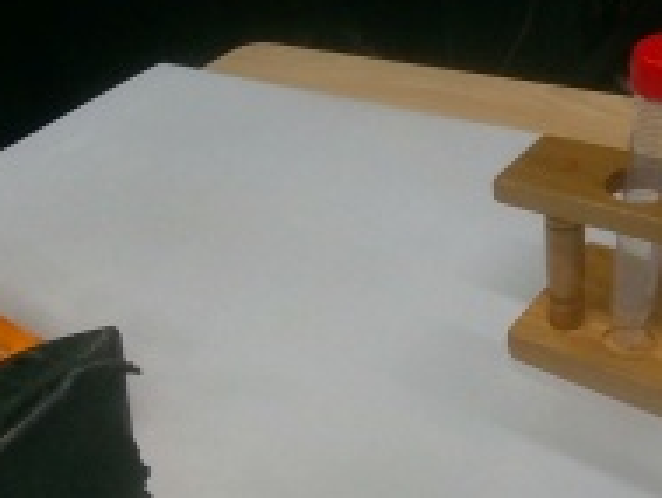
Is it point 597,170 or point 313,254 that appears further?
point 313,254

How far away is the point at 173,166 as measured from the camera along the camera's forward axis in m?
0.515

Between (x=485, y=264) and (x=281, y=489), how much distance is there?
0.477 feet

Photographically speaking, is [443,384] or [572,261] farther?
[443,384]

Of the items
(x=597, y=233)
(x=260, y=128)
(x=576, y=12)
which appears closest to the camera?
(x=597, y=233)

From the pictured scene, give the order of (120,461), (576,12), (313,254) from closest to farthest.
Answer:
(120,461)
(313,254)
(576,12)

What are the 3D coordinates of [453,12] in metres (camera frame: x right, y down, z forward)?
(0.260, -0.491, 1.612)

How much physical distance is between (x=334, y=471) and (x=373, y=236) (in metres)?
0.149

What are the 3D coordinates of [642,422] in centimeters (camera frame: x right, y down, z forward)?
(11.3, 6.3, 26.1)

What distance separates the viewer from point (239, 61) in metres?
0.699

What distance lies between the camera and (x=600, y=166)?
0.247 meters

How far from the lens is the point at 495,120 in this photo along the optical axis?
51.3cm

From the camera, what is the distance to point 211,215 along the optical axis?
0.451m

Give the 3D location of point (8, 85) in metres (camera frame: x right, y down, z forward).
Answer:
(-0.471, -0.238, 1.213)

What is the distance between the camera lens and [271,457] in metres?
0.292

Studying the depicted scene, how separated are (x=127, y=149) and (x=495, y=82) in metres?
0.265

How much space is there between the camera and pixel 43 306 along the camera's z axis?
0.414m

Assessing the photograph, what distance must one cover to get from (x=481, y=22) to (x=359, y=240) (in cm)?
132.5

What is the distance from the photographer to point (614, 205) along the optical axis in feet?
0.752

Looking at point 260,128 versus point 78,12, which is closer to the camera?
point 260,128

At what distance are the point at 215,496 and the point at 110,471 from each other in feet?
0.701

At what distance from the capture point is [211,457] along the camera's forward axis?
0.983ft

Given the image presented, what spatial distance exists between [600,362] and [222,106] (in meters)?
0.380
